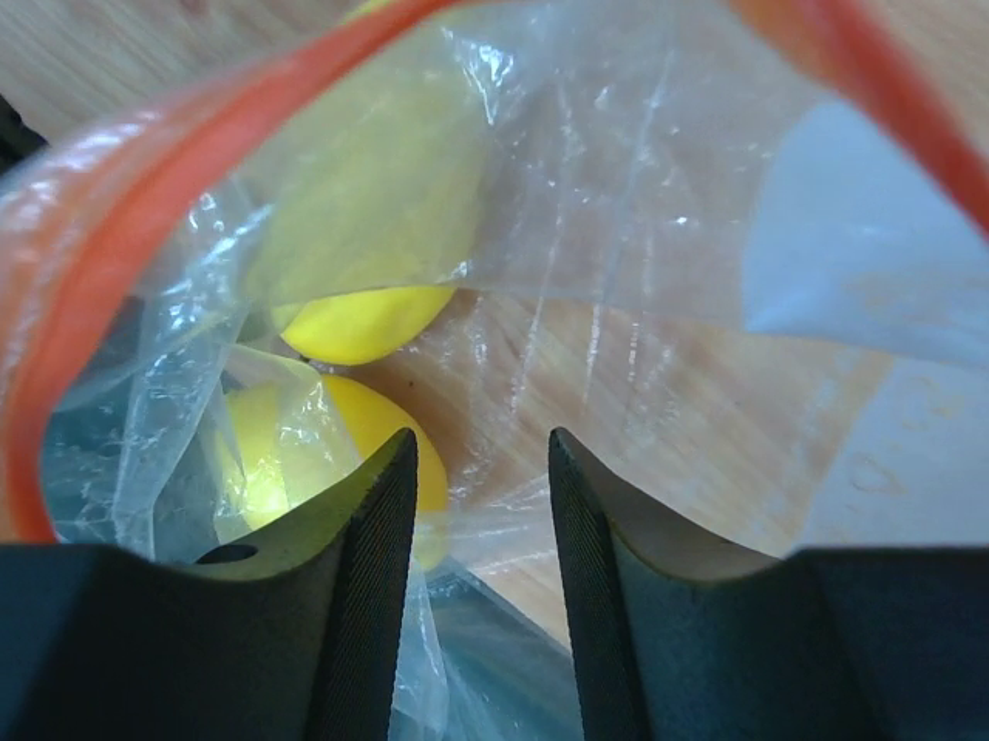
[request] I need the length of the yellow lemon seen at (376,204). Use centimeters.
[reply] 11.1
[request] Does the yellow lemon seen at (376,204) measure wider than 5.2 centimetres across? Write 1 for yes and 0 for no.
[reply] 1
